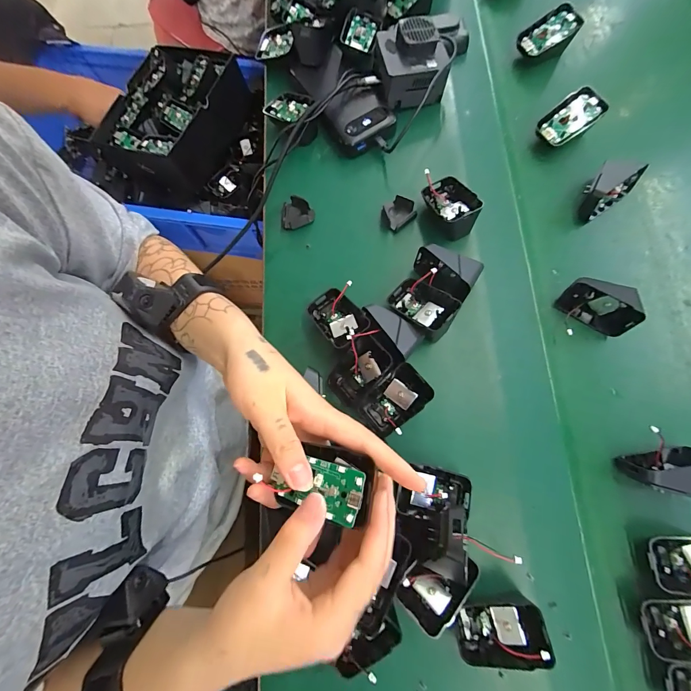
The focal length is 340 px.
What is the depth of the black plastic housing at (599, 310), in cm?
34.8
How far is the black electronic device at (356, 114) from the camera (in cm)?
42.7
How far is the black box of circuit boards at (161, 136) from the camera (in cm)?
64.7
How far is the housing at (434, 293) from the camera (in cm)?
35.8
